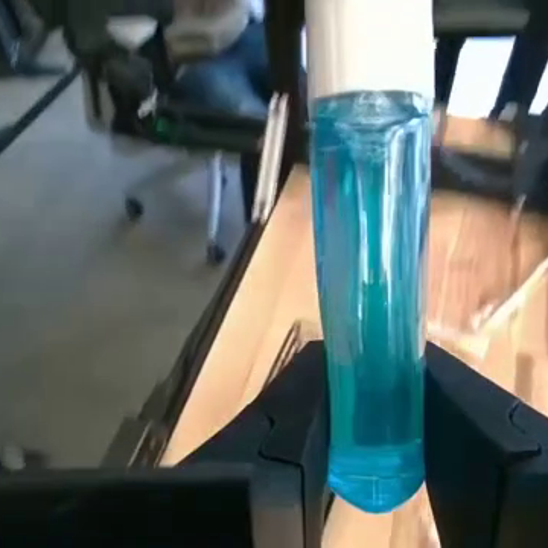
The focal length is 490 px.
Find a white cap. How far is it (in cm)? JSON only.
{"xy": [370, 35], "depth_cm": 7.9}
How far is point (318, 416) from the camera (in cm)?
7.4
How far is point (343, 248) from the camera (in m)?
0.083
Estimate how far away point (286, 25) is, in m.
0.537
